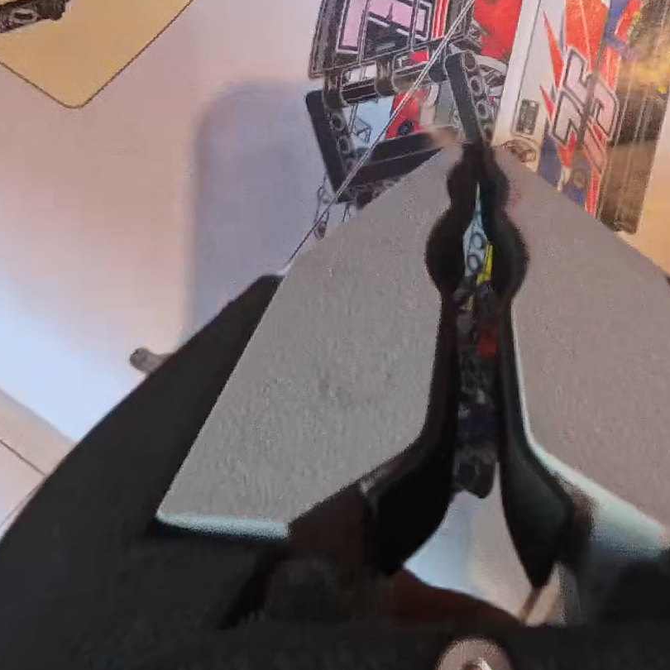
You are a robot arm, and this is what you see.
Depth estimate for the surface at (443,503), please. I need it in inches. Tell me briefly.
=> About 3.3 inches from the camera.
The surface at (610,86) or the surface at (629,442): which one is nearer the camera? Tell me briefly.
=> The surface at (629,442) is nearer the lens.
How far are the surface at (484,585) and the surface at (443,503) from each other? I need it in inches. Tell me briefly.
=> approx 3.0 inches
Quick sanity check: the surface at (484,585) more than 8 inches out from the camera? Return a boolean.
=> False
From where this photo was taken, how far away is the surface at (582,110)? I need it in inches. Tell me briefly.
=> About 5.2 inches.
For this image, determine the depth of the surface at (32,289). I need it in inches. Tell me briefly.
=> I'd say 5.2 inches.
